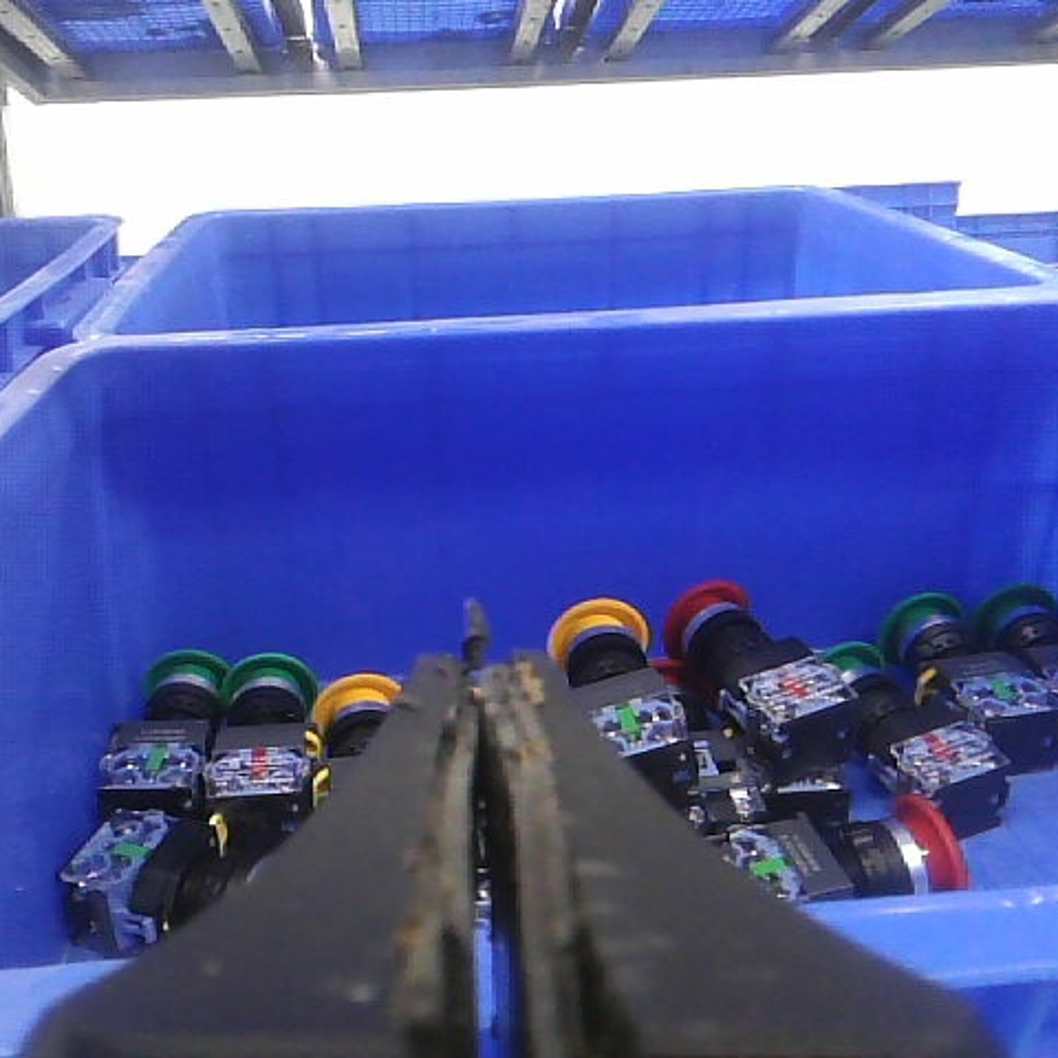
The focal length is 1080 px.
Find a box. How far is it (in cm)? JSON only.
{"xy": [706, 247], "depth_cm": 74.1}
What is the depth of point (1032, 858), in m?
0.38
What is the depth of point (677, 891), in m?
0.07
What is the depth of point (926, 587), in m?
0.48
